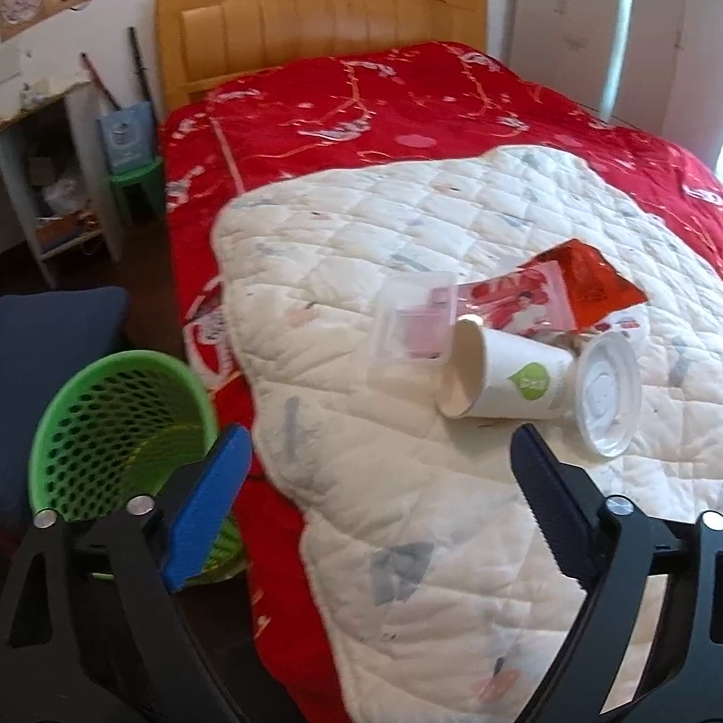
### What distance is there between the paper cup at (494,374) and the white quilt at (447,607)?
14.1 cm

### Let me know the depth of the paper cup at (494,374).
20.5 cm

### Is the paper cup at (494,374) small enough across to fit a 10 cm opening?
Yep

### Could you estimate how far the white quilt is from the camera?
16.8 cm

